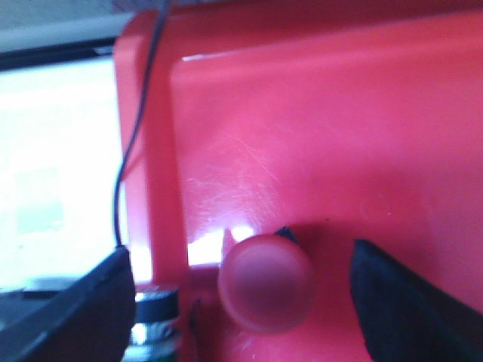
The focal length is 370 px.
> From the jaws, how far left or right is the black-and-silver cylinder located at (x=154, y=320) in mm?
left 37 mm
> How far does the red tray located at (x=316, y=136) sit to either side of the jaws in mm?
right 42 mm
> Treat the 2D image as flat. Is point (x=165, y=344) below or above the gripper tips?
below
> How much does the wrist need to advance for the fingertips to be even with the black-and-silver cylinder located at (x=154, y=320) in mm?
22 mm
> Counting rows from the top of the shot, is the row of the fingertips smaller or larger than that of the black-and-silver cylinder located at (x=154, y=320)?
smaller
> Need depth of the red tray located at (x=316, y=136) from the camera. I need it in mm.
221 mm
